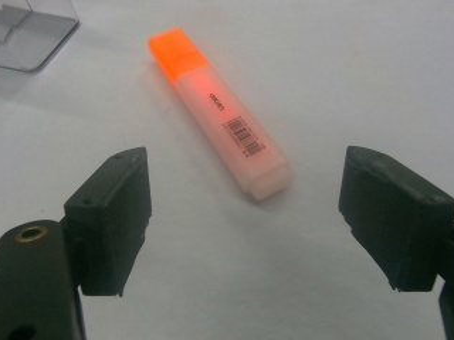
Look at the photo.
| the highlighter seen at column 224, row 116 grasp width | 23 millimeters. |
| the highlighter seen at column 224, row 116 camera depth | 152 millimeters. |
